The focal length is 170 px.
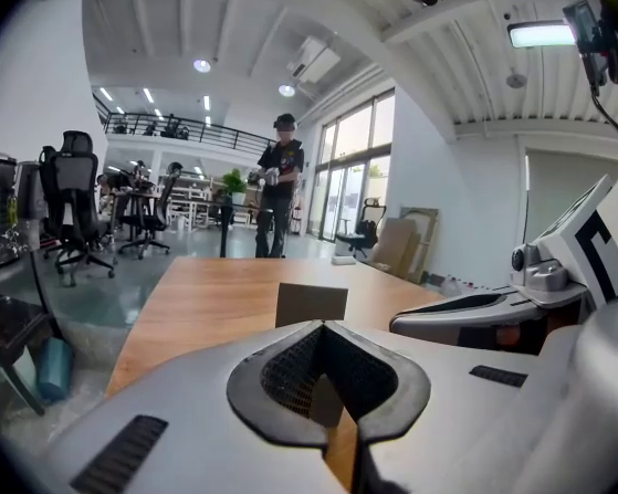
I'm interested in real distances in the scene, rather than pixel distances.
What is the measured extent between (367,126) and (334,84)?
173.9cm

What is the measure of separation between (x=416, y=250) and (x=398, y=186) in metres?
1.307

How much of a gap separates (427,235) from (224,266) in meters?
2.737

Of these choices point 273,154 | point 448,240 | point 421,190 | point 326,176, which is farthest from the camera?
point 326,176

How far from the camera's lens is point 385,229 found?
2933mm

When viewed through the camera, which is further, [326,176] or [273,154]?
[326,176]

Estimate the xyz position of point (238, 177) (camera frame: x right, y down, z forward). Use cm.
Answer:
(-53.5, -51.7, 114.9)

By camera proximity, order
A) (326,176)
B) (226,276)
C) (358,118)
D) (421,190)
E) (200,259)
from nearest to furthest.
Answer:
(226,276)
(200,259)
(421,190)
(358,118)
(326,176)

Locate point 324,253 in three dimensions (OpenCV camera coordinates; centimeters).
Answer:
(33.8, 14.7, 363.0)

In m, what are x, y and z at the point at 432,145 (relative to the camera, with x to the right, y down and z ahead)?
(2.127, -1.755, 2.168)

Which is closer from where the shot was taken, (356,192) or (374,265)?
(374,265)

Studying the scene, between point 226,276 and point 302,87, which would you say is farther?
point 302,87

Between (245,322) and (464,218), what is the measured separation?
2.906m

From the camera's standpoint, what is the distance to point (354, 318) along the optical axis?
1.345ft

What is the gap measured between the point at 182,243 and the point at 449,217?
4341mm

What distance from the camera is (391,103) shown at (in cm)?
304.7

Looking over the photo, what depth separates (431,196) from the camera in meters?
2.289

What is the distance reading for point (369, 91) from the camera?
3272mm

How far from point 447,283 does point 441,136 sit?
2453mm

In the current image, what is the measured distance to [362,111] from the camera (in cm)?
390.7

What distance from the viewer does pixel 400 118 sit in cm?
263.2

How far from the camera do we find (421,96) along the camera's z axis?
4.168ft

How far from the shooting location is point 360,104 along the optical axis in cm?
388.3
